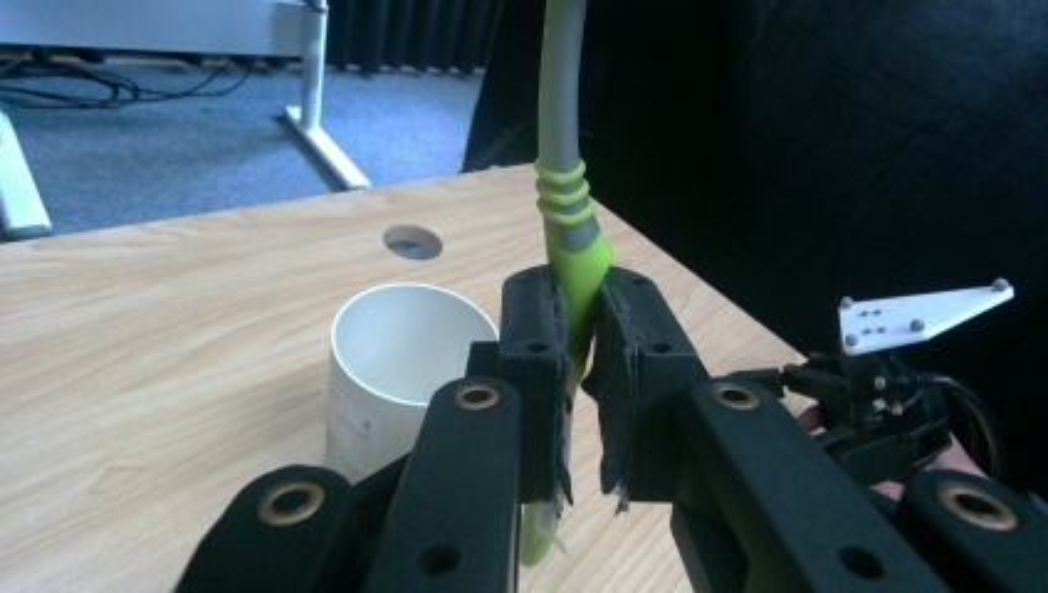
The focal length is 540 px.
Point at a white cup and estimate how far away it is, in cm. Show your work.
Position in the image: (406, 327)
Opposite edges: (327, 440), (444, 290)
Size in the image = sqrt((444 - 327)**2 + (440 - 290)**2) = 190 px
Real size ~ 8.8 cm
Distance from the camera = focal length * real size / size in the image = 540 * 8.8 / 190 = 25.0 cm
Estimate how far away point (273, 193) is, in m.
1.500
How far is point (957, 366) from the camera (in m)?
0.983
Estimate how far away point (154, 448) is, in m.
0.263
